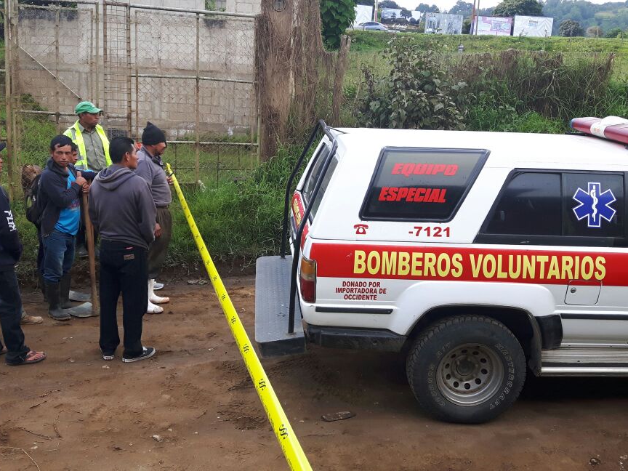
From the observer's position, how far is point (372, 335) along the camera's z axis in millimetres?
4621

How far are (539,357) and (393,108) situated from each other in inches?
224

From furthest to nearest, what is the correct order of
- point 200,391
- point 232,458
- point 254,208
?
1. point 254,208
2. point 200,391
3. point 232,458

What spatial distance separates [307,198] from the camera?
5.50 metres

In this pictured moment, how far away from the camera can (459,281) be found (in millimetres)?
4542

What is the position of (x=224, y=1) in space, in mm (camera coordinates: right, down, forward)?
(-2500, -6522, 18788)

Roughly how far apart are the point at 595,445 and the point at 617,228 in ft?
4.79

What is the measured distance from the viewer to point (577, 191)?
4697 mm

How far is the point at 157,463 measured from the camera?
4.19 meters

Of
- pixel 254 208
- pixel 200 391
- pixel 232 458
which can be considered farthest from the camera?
pixel 254 208

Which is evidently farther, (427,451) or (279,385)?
(279,385)

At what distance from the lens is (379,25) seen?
59247 mm

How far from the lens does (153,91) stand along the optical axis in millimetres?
9804

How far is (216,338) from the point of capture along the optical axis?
6.42 m

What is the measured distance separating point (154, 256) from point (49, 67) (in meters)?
7.40

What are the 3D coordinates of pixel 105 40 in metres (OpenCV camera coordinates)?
(-2.68, -2.50, 8.61)

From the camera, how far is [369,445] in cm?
445

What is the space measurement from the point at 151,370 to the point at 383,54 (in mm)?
6589

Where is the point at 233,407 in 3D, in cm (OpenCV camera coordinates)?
(-59, 126, 495)

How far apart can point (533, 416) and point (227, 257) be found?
180 inches

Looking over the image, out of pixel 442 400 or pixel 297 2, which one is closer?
pixel 442 400

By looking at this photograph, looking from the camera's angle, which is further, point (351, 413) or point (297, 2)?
point (297, 2)

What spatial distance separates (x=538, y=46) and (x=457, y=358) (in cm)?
2551
